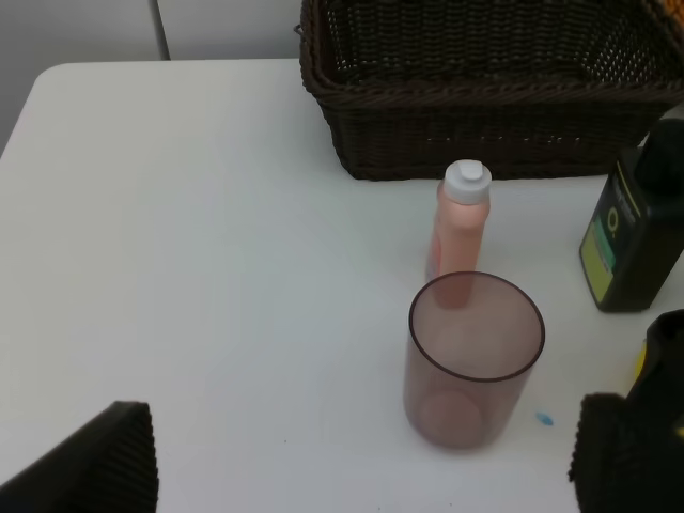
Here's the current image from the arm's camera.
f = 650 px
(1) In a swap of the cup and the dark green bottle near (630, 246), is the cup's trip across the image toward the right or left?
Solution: right
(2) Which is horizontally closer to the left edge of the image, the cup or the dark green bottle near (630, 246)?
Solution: the cup
